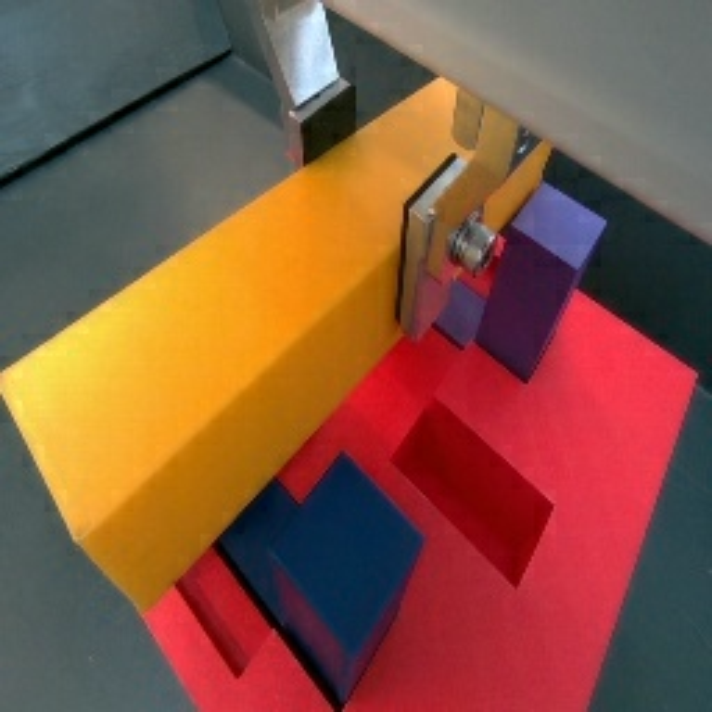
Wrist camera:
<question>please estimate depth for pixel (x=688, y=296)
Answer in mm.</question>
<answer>That's 264 millimetres.</answer>
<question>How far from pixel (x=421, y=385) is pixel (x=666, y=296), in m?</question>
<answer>Looks like 0.177 metres.</answer>
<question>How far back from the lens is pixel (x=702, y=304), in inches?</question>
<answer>10.2 inches.</answer>
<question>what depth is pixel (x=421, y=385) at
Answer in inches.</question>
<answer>It's about 8.7 inches away.</answer>
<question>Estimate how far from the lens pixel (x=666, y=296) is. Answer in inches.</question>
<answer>Its depth is about 10.7 inches.</answer>
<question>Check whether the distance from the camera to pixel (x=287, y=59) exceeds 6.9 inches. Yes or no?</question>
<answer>No.</answer>
